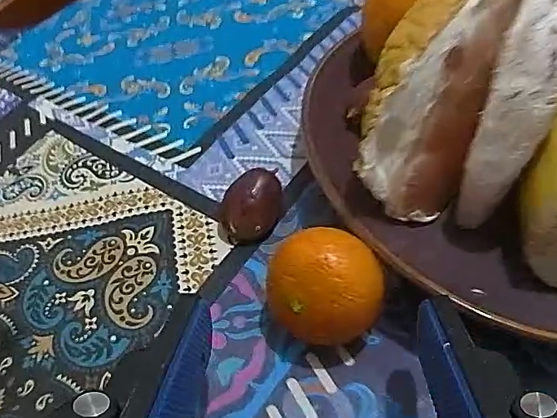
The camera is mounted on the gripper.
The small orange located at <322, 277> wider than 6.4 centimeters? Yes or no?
no
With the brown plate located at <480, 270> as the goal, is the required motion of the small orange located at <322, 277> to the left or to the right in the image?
right
